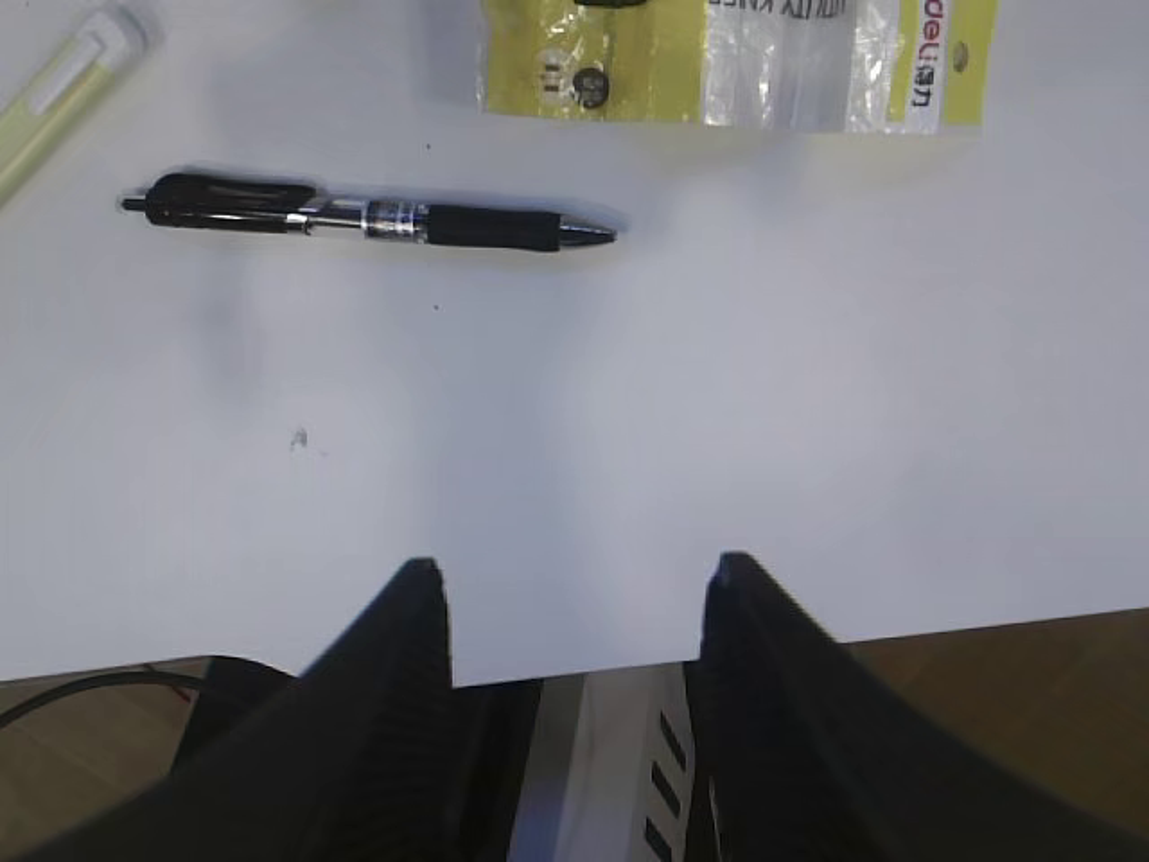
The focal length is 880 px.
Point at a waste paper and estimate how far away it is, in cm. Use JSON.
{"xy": [729, 65], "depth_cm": 22.9}
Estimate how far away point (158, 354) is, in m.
0.283
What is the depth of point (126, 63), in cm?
25.3
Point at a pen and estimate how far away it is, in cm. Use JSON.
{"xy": [367, 216], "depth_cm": 25.5}
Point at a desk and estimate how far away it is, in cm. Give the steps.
Location: (754, 412)
Edge pixels: (574, 124), (574, 670)
Span in pixels = 670 − 124 = 546 px
Actual span ≈ 17.6 cm
Distance = focal length × actual span ÷ span in pixels = 880 × 17.6 ÷ 546 = 28.4 cm
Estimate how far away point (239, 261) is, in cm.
27.1
